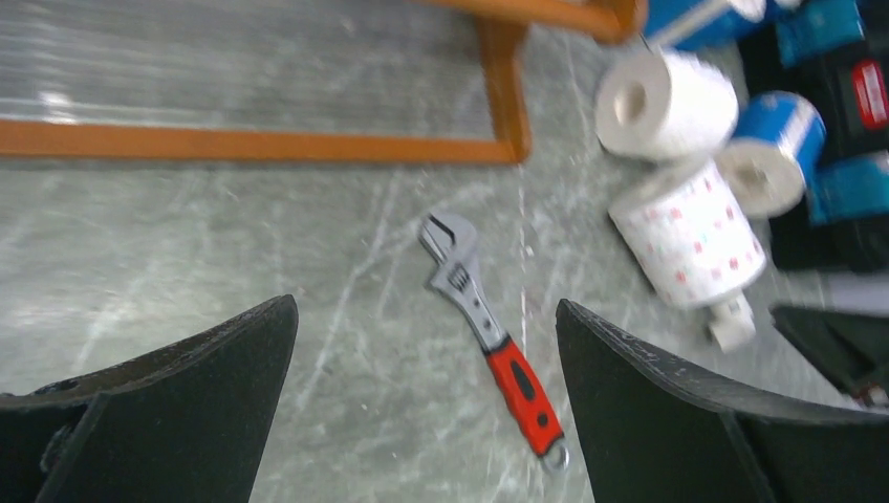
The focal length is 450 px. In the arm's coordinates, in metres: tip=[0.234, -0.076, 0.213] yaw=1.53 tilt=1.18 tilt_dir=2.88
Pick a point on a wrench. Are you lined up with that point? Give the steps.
Wrench: at (449, 235)
Where the gripper would land, going straight down: (298, 336)
Offset right in the picture ≈ 0.112 m
Offset up in the picture ≈ 0.089 m
Picture right, in the arm's axes = (cos(yaw), sin(yaw)) = (cos(1.53), sin(1.53)) = (0.041, 0.999)
Picture up, in the arm's axes = (-sin(yaw), cos(yaw)) = (-0.999, 0.041)
Move = offset right × picture right + offset up × picture up = 0.112 × (0.041, 0.999) + 0.089 × (-0.999, 0.041) = (-0.084, 0.116) m
Target = tip + move = (0.234, -0.076) + (-0.084, 0.116) = (0.150, 0.040) m
Length of the move = √((-0.084)² + 0.116²) = 0.143 m
Lined up (within 0.02 m)? 0.143 ≥ 0.02, so no
